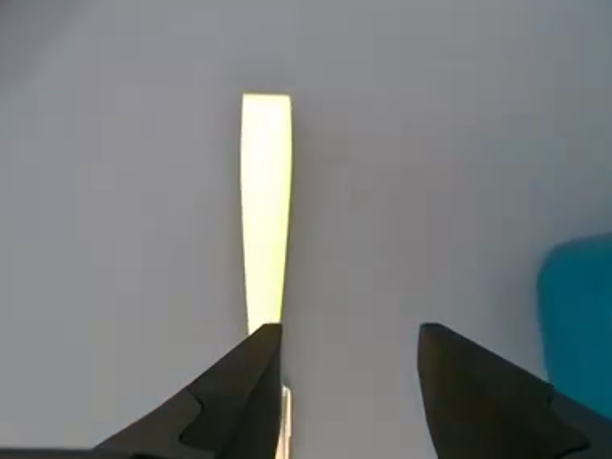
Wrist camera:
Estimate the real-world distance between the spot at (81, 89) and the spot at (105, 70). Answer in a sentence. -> Measured point to point, the spot at (81, 89) and the spot at (105, 70) are 0.012 m apart.
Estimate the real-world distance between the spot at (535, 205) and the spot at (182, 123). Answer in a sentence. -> Measured point to point, the spot at (535, 205) and the spot at (182, 123) are 0.145 m apart.
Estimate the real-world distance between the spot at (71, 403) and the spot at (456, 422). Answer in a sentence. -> Measured point to point, the spot at (71, 403) and the spot at (456, 422) are 0.181 m apart.
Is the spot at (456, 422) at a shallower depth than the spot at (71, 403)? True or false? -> True.
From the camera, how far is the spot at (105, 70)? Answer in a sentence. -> The spot at (105, 70) sits 0.200 m from the camera.
